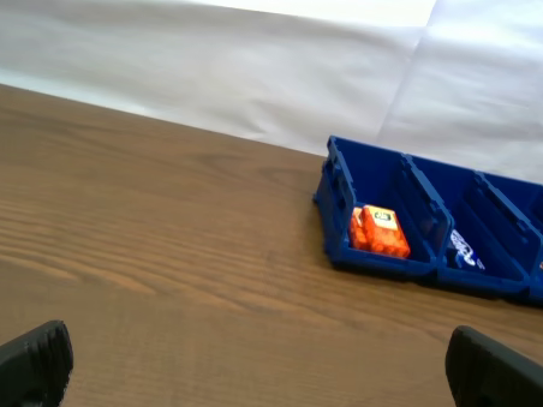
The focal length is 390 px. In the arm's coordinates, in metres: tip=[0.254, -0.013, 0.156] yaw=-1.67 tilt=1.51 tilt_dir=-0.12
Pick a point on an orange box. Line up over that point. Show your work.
Orange box: at (359, 244)
Spot straight below the gripper: below the picture
Offset right in the picture ~ 0.124 m
Offset up in the picture ~ 0.250 m
Picture right, in the arm's axes = (cos(yaw), sin(yaw)) = (cos(-1.67), sin(-1.67)) = (-0.099, -0.995)
Picture up, in the arm's axes = (-sin(yaw), cos(yaw)) = (0.995, -0.099)
Move = offset right * picture right + offset up * picture up = 0.124 * (-0.099, -0.995) + 0.250 * (0.995, -0.099) = (0.236, -0.148) m
New position = tip + move = (0.254, -0.013) + (0.236, -0.148) = (0.490, -0.161) m
Length of the move = sqrt(0.236**2 + (-0.148)**2) = 0.279 m
Lined up before moving (within 0.02 m)? 0.279 >= 0.02, so no
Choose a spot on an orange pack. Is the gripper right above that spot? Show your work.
Orange pack: at (383, 232)
Spot straight below the gripper: below the picture
Offset right in the picture ~ 0.145 m
Offset up in the picture ~ 0.260 m
Picture right, in the arm's axes = (cos(yaw), sin(yaw)) = (cos(-1.67), sin(-1.67)) = (-0.099, -0.995)
Picture up, in the arm's axes = (-sin(yaw), cos(yaw)) = (0.995, -0.099)
Move = offset right * picture right + offset up * picture up = 0.145 * (-0.099, -0.995) + 0.260 * (0.995, -0.099) = (0.244, -0.170) m
New position = tip + move = (0.254, -0.013) + (0.244, -0.170) = (0.498, -0.183) m
Length of the move = sqrt(0.244**2 + (-0.170)**2) = 0.297 m
Lined up (within 0.02 m)? 0.297 >= 0.02, so no
